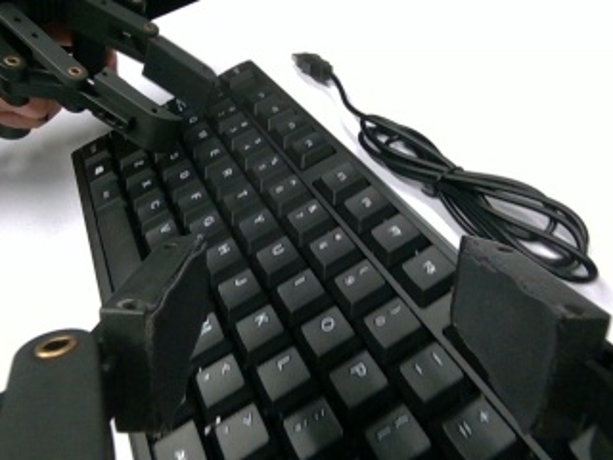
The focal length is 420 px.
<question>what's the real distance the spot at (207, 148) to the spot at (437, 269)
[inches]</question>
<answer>Approximately 5.2 in.</answer>
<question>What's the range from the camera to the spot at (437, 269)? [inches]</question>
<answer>Approximately 5.6 in.</answer>
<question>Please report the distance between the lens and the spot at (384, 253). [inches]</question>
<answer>Approximately 6.0 in.</answer>
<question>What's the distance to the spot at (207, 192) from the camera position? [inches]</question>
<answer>Approximately 7.9 in.</answer>
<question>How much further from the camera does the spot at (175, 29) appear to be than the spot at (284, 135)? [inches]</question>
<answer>Approximately 6.5 in.</answer>
